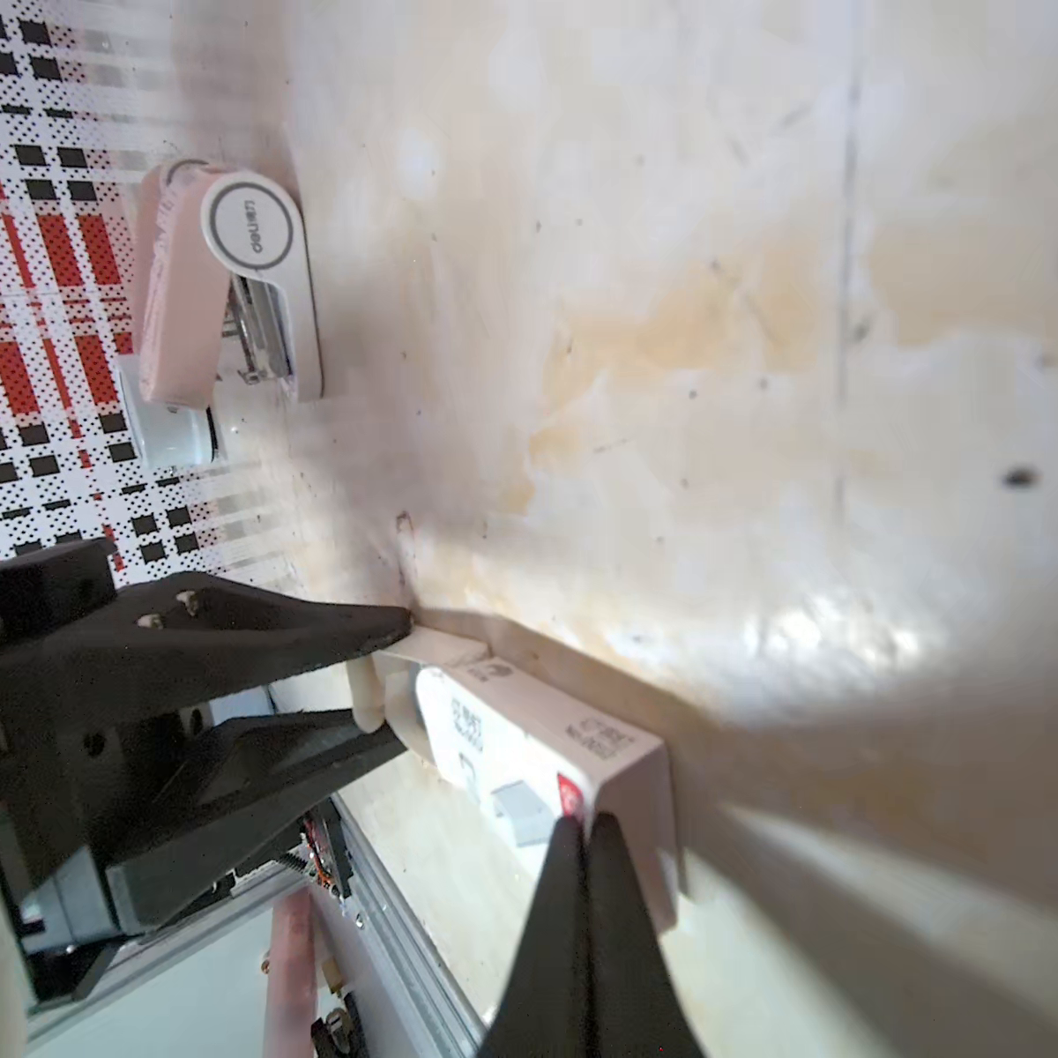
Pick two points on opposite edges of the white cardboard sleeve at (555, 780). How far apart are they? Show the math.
Physical size ≈ 2.9 cm
Edge pixels: (518, 854), (592, 707)
Apparent size = √((592 − 518)² + (854 − 707)²) = 165 px
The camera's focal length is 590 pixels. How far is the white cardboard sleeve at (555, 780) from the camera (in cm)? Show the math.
Depth = focal length × physical size ÷ apparent size = 590 × 2.9 ÷ 165 = 10.4 cm
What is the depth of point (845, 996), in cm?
7.7
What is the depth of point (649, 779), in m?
0.091
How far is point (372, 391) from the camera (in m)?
0.162
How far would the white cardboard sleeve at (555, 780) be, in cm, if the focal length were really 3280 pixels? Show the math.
Depth = focal length × physical size ÷ apparent size = 3280 × 2.9 ÷ 165 = 57.6 cm
